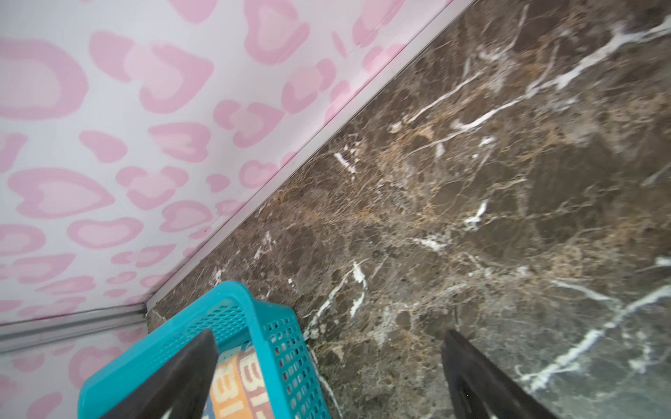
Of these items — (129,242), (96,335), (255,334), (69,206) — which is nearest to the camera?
(255,334)

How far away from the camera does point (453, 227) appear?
9.21 inches

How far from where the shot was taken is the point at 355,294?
0.889ft

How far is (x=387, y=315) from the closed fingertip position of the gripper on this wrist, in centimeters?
17.9

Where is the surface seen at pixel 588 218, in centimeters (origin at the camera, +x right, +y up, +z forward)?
(21.2, -0.7, 19.0)

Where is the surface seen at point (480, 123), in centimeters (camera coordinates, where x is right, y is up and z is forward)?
(15.4, 8.1, 23.5)

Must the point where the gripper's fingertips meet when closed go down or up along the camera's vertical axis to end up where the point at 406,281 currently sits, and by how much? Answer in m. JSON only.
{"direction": "down", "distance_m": 0.021}

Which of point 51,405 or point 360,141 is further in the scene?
point 51,405

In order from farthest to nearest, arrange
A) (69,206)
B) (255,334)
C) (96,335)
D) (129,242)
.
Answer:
(96,335) → (129,242) → (69,206) → (255,334)

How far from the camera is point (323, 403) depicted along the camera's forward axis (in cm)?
25.7

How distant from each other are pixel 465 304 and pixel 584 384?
88 millimetres

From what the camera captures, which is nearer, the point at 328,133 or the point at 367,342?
the point at 367,342

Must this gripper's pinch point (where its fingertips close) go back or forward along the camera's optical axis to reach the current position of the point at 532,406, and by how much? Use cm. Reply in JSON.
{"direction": "back", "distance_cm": 3.6}

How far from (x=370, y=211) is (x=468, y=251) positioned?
0.10 metres

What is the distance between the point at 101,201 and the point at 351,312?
0.31 meters

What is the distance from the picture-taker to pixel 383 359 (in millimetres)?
247

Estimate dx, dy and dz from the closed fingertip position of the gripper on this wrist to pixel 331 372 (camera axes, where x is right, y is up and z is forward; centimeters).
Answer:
(0.7, -12.5, 17.7)

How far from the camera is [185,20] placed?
0.606 feet

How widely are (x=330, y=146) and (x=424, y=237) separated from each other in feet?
0.53

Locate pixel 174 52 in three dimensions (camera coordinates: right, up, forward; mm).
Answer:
(-127, 123, 197)

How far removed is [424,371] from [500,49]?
0.31m

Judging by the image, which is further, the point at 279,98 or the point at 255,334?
the point at 279,98

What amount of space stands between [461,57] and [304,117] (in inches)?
7.48

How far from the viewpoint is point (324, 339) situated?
0.28m

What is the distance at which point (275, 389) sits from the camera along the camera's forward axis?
0.597 feet

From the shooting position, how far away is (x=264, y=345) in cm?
19.3

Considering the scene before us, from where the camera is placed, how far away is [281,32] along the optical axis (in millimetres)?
224
